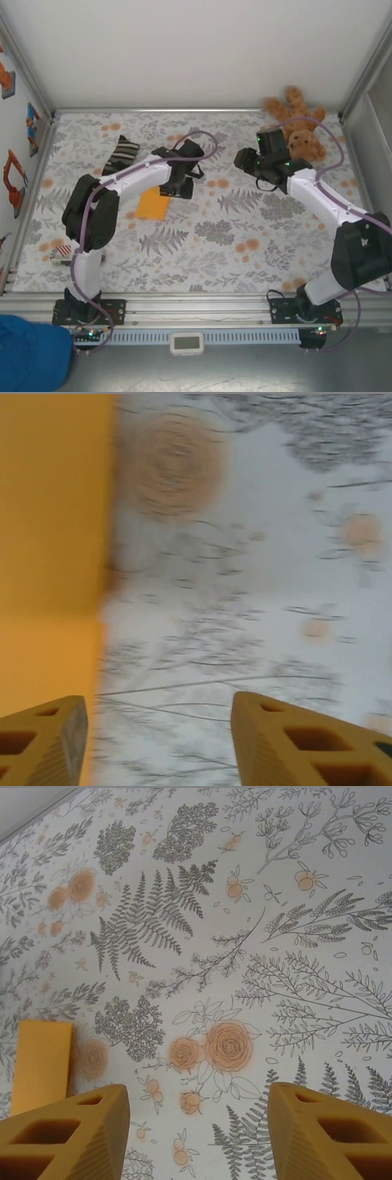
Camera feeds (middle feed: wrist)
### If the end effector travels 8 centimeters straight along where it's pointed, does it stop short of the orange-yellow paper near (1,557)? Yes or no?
no

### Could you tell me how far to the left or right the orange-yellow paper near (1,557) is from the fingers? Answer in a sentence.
The TCP must translate sideways to align with the orange-yellow paper near (1,557), by 6.7 centimeters to the left.

